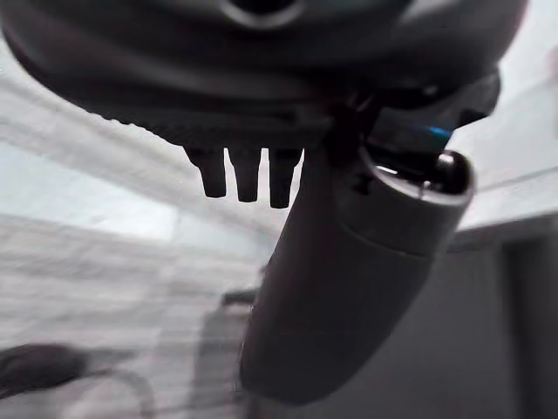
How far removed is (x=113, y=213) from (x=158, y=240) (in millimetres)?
114

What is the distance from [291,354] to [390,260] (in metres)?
0.058

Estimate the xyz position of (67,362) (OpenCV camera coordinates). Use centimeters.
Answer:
(-40.0, 27.1, 49.2)

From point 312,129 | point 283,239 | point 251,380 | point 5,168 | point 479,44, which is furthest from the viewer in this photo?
point 5,168

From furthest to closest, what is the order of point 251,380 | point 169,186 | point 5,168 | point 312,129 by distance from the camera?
1. point 169,186
2. point 5,168
3. point 251,380
4. point 312,129

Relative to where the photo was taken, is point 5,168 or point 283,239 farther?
point 5,168

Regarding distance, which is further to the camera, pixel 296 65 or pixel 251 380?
pixel 251 380

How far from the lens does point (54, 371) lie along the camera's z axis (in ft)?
1.560

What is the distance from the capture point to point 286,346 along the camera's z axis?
102mm

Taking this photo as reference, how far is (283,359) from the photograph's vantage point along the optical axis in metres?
0.107

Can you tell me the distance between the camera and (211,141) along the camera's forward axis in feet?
0.250

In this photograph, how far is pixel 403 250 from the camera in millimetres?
72

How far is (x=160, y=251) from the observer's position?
25.37 inches

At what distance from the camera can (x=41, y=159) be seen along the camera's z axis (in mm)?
551

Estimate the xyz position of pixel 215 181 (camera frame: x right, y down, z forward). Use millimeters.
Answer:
(-34, -20, 138)

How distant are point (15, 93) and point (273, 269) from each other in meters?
0.775

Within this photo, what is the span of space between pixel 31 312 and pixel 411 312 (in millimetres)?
635

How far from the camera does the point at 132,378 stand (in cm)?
54.8

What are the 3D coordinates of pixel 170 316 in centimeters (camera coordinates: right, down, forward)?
(-25.7, 23.0, 62.1)

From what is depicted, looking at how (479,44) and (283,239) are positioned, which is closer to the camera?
(479,44)

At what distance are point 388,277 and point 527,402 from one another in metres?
0.166

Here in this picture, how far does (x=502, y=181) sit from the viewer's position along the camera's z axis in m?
0.639

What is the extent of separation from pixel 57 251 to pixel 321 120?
0.662 metres
